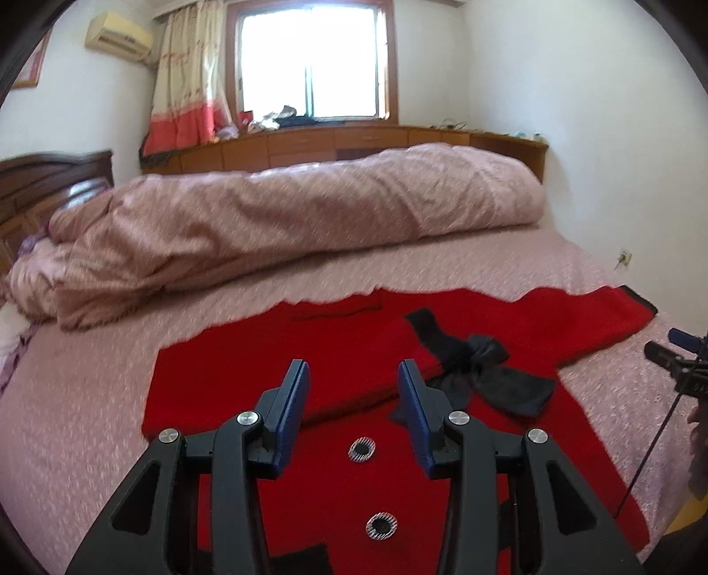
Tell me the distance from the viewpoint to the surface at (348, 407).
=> around 23.7 centimetres
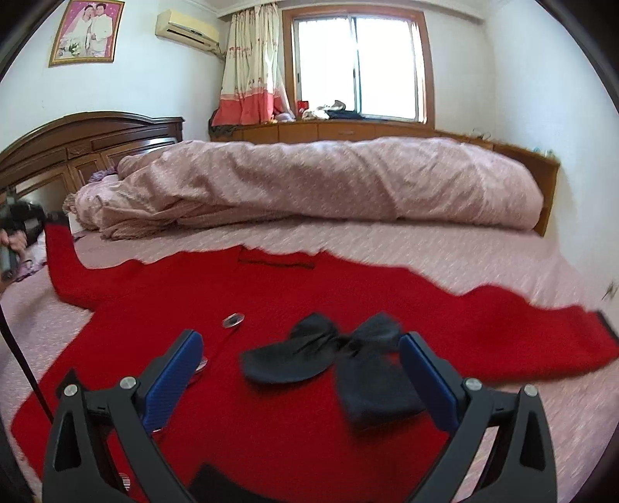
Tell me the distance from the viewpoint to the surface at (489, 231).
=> around 42.4 centimetres
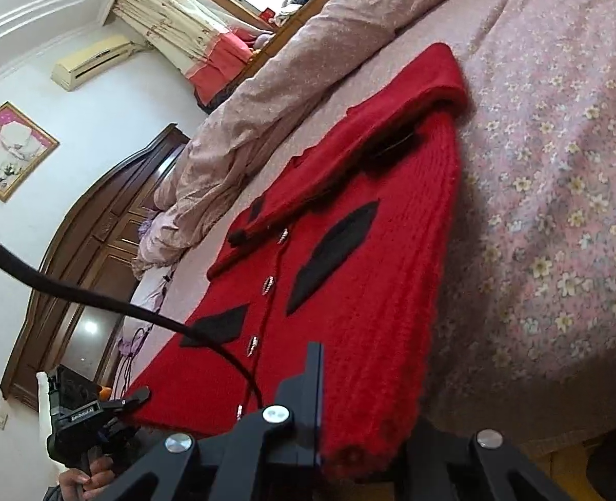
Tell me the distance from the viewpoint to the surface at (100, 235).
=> around 150.4 centimetres
